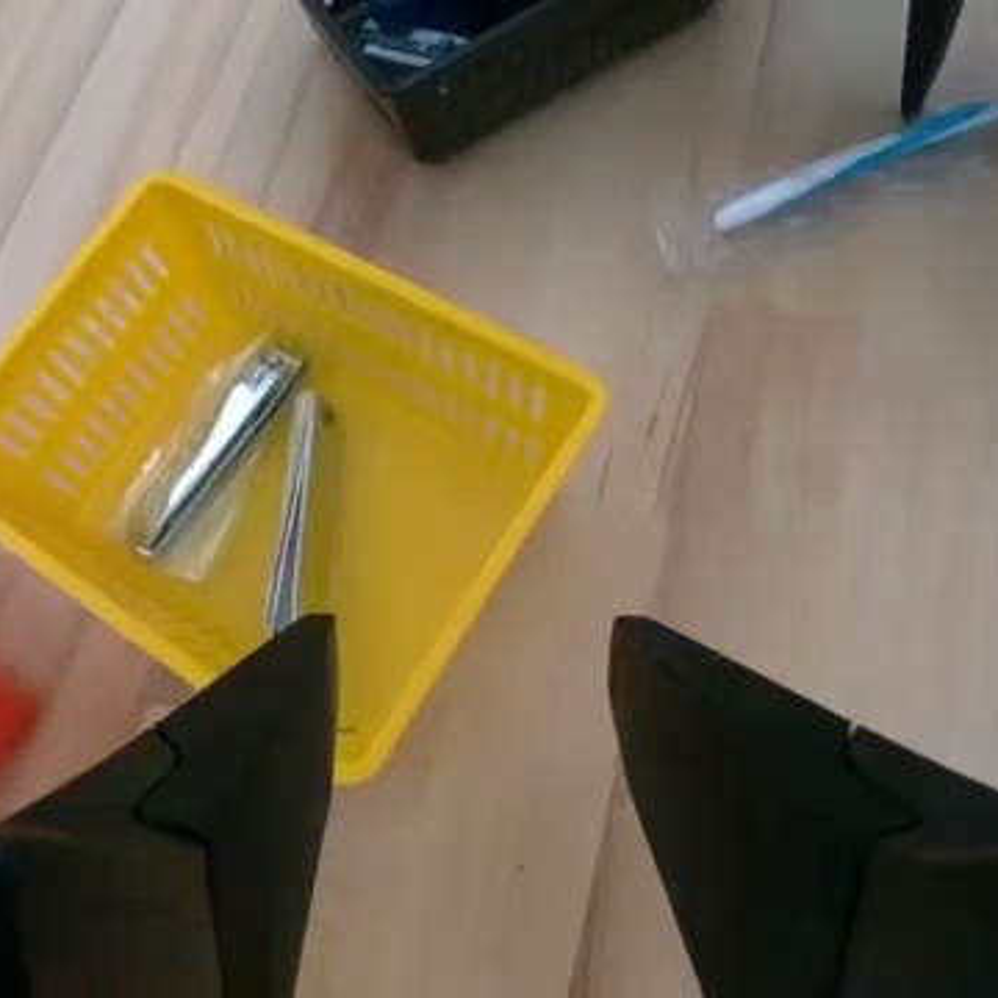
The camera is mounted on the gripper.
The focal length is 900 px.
| sideways alignment to the yellow perforated bin near 419,528 | 0.4 centimeters to the left |
| tool tip to the yellow perforated bin near 419,528 along axis | 15.5 centimeters |
